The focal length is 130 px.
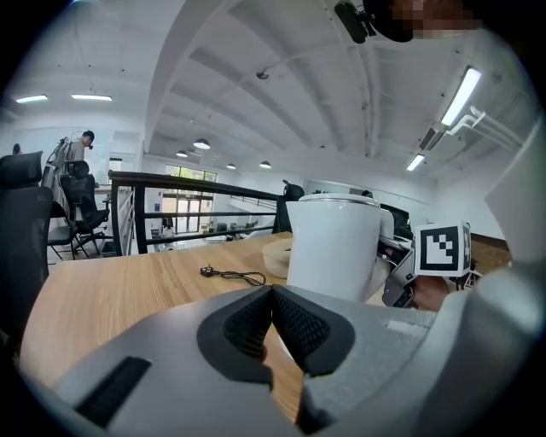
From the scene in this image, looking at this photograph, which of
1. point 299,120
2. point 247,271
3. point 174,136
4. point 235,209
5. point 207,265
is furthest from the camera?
point 235,209

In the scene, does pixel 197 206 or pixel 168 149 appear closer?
pixel 168 149

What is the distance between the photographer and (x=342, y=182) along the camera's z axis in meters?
4.81

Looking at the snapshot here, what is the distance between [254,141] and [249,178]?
2.20 meters

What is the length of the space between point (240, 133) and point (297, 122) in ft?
8.38

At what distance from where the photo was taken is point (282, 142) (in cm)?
560.0

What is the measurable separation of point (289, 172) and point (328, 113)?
3.38m

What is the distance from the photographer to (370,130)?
2.55 m

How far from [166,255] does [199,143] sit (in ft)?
13.41

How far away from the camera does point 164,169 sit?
508.5 centimetres

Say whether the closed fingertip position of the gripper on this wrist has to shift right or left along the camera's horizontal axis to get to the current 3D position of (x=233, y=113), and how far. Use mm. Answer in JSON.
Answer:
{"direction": "left", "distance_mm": 1366}

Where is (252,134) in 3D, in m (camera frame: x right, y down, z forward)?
(-0.868, -3.636, 4.922)

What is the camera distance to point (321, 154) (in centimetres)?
515.2

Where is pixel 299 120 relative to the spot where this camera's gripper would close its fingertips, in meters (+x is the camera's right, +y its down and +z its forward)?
(0.922, -3.368, 3.568)

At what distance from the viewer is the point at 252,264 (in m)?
0.46

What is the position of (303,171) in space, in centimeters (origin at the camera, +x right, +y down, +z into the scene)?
(144.0, -218.3, 569.7)

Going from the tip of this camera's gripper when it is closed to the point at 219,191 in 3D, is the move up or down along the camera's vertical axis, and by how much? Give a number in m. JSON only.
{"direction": "up", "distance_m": 0.264}

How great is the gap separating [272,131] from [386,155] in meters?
4.60

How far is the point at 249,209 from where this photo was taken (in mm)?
7326

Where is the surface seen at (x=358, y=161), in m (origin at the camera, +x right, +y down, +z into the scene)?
(3.460, -2.291, 4.343)

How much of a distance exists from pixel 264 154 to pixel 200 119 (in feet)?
12.18

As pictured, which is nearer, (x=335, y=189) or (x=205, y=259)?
(x=205, y=259)

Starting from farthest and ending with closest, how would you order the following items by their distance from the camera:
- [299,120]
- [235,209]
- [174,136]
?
[235,209]
[174,136]
[299,120]

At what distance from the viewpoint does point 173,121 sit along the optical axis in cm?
358.1

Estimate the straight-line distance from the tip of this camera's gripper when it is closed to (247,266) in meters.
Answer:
0.37

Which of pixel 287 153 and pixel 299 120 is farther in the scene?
pixel 287 153

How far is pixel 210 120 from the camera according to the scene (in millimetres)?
3911
